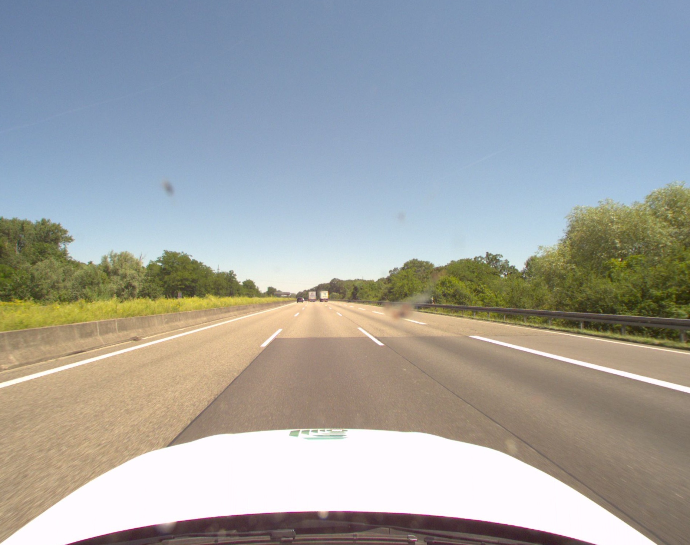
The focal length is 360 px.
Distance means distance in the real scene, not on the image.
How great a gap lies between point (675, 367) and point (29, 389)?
40.5 ft

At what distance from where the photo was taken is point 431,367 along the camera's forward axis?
25.3 feet

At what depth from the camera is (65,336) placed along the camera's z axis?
9317mm

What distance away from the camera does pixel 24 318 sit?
8.41 metres

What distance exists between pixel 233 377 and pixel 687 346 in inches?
482

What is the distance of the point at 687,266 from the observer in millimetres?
15390

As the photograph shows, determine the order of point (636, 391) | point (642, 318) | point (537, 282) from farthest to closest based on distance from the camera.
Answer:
point (537, 282) → point (642, 318) → point (636, 391)

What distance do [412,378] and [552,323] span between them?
531 inches

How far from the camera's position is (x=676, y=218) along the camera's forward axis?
973 inches

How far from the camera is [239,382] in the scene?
617 cm

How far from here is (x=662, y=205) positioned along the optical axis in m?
25.7

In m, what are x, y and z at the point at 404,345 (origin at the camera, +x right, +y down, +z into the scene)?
(1.70, 2.21, 10.97)

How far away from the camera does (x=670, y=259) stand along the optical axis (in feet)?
54.1

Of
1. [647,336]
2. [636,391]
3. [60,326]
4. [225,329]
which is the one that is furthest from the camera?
[225,329]

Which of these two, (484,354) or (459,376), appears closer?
(459,376)

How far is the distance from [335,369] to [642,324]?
1093 centimetres

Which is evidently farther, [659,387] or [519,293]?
[519,293]

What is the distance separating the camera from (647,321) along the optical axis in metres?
12.3

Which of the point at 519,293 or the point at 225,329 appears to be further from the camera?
the point at 519,293

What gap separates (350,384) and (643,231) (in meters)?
25.9

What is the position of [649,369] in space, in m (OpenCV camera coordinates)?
(5.98, 1.93, 7.66)

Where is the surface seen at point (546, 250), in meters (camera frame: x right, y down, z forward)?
(14.13, -1.45, 27.27)

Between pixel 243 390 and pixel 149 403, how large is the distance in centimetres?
139
